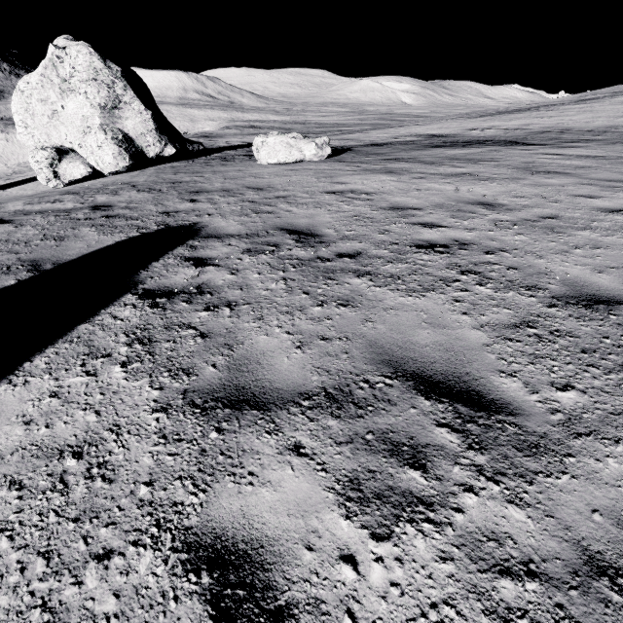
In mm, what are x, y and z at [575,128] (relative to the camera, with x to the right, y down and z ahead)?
(13694, -9457, 16141)

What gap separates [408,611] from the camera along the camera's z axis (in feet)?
4.81

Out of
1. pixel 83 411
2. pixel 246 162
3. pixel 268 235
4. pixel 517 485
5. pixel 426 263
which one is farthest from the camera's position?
pixel 246 162

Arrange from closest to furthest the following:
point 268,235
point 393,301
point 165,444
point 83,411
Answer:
1. point 165,444
2. point 83,411
3. point 393,301
4. point 268,235

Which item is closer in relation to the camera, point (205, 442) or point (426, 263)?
point (205, 442)

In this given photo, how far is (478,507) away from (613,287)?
142 inches

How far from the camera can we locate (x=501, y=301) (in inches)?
143

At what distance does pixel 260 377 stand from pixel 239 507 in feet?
3.48

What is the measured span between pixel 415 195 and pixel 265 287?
5407 mm

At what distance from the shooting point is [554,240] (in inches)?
196

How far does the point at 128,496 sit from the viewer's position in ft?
6.37

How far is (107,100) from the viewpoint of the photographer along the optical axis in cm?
1460

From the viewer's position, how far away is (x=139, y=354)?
3.03 meters

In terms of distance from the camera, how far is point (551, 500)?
6.04ft

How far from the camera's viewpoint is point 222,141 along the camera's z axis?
37.1 meters

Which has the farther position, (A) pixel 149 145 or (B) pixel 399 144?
(B) pixel 399 144

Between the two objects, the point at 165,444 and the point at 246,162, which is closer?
the point at 165,444

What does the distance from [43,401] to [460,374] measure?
3.54 meters

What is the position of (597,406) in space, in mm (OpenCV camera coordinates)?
(2184, 725, 2381)

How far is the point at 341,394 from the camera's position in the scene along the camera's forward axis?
8.38 feet

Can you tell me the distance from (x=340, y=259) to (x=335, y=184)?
515 centimetres

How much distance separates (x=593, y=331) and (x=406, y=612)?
314 centimetres

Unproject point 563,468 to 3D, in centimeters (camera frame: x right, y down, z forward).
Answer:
(161, 101, 200)
